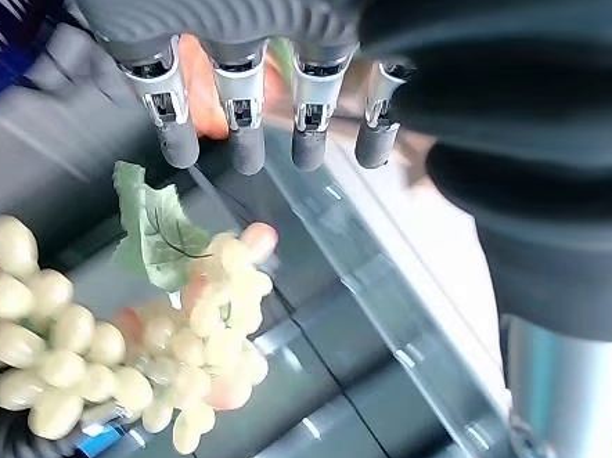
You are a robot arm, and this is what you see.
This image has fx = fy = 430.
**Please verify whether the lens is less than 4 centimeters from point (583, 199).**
nope

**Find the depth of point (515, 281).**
Roughly 8.3 centimeters.

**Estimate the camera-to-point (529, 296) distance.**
Maybe 8.2 centimeters.

